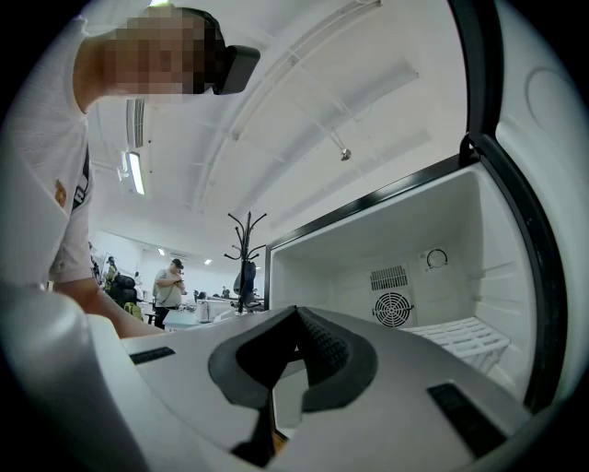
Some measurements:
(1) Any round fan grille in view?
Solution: yes
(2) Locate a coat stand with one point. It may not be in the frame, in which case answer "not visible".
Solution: (244,248)
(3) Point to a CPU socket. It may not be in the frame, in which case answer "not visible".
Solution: not visible
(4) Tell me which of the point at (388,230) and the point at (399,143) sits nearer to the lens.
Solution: the point at (388,230)
